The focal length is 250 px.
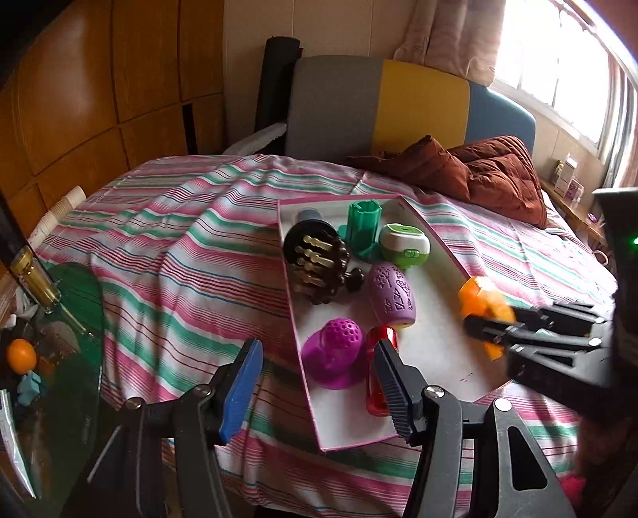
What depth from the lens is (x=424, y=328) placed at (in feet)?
0.711

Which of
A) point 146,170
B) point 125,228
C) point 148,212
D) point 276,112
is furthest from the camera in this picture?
point 276,112

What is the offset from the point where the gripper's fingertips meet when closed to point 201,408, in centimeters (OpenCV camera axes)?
(-3.8, 0.8, -6.4)

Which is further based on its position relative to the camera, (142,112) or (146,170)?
(142,112)

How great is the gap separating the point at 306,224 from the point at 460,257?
8.64 inches

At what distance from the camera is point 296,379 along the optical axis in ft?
0.589

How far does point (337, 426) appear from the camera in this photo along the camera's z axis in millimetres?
155

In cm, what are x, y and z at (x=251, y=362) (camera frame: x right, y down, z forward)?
(-2.9, 3.7, 10.1)

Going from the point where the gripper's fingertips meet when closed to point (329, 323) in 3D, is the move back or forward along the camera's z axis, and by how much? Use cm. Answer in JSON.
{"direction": "forward", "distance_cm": 4.3}

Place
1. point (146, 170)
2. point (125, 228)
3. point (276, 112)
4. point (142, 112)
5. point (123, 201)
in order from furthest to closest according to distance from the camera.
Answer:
point (276, 112), point (142, 112), point (146, 170), point (123, 201), point (125, 228)

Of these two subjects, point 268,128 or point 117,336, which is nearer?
point 117,336

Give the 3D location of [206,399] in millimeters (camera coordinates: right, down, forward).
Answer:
(-38, 42, 71)

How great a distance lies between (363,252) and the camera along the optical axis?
0.279 metres

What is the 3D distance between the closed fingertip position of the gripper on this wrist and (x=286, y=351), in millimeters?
75

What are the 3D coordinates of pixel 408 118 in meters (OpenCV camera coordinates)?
(0.369, -0.642, 0.778)

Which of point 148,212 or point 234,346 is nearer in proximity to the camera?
point 234,346

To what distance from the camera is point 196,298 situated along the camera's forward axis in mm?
238

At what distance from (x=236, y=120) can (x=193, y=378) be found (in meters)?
1.482

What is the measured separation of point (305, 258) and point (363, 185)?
10.74 inches

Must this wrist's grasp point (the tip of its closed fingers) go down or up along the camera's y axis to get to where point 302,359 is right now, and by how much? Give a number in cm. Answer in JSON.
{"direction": "down", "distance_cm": 3.1}

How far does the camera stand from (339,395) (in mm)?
173

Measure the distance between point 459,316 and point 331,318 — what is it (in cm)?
13.9

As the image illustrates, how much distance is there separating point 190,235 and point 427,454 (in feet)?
1.095

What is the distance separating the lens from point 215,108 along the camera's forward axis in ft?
3.405

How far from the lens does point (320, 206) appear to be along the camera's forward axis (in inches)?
13.13

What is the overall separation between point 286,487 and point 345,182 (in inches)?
18.02

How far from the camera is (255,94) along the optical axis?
1.051 m
